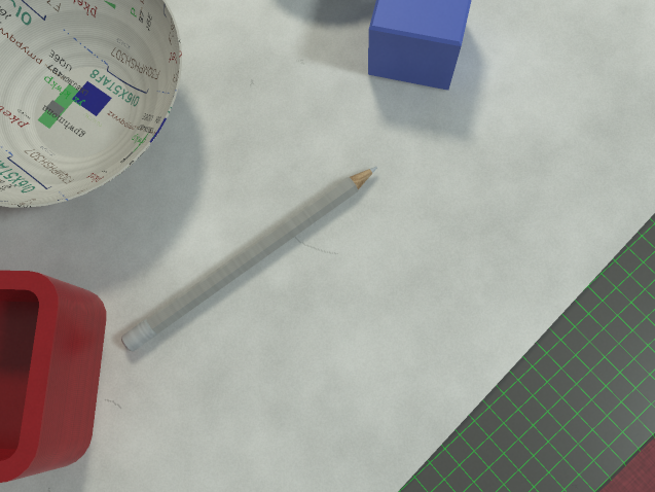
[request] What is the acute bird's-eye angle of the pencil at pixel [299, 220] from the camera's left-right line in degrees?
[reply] 36 deg
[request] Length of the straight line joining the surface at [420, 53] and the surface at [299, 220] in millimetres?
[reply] 96 mm
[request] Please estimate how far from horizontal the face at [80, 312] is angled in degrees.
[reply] 90 deg
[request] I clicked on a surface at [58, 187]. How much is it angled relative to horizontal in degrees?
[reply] 46 deg
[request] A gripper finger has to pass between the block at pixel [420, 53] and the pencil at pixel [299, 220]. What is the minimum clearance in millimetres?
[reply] 49 mm
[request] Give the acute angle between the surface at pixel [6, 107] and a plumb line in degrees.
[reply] 49 deg
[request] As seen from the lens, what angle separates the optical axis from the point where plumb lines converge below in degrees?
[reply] 14 deg
